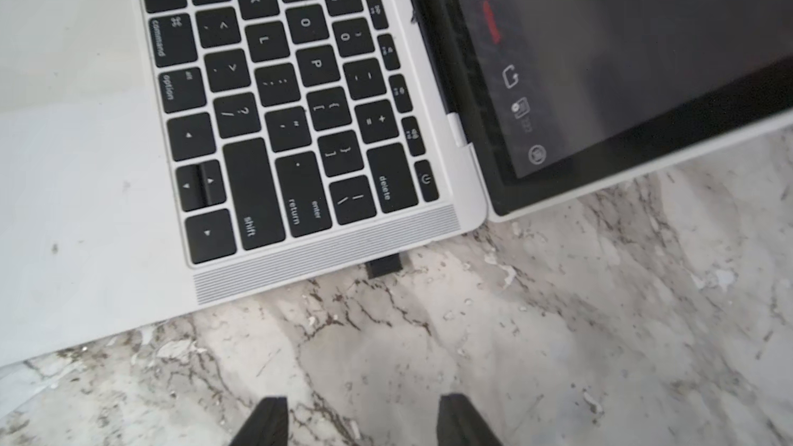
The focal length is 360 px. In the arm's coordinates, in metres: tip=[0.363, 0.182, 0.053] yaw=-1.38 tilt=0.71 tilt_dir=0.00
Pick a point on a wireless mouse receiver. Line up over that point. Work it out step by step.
Wireless mouse receiver: pixel (386, 265)
Going straight down, the gripper lands at: (337, 384)
Error right in the picture ~ 0.017 m
Error up in the picture ~ 0.041 m
Picture right, in the arm's axes = (cos(yaw), sin(yaw)) = (cos(-1.38), sin(-1.38)) = (0.190, -0.982)
Picture up, in the arm's axes = (-sin(yaw), cos(yaw)) = (0.982, 0.190)
Move = error right * picture right + error up * picture up = 0.017 * (0.190, -0.982) + 0.041 * (0.982, 0.190) = (0.043, -0.009) m
Goal = tip + move = (0.363, 0.182) + (0.043, -0.009) = (0.406, 0.173) m
Length of the move = sqrt(0.043**2 + (-0.009)**2) = 0.044 m
Lined up already (within 0.02 m)? 0.044 >= 0.02, so no
